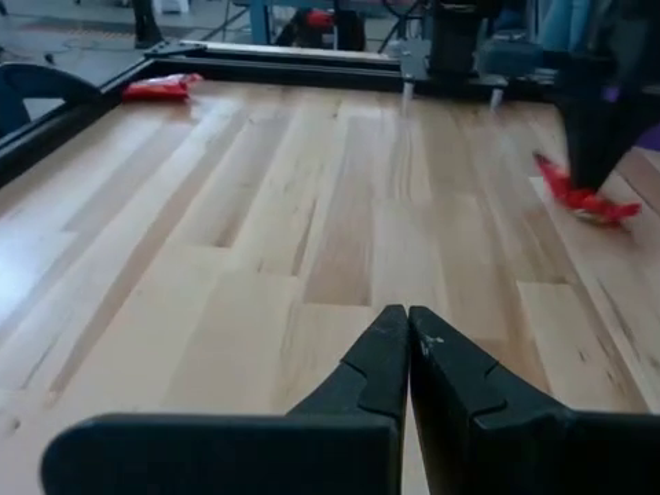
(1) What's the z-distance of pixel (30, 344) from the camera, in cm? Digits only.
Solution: 22.8
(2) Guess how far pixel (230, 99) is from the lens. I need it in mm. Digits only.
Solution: 514
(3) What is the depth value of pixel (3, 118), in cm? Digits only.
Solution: 45.0
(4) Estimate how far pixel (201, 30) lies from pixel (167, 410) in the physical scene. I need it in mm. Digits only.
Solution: 4834
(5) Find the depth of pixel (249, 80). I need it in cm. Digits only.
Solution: 56.3
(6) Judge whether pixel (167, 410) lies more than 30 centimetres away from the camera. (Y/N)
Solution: N
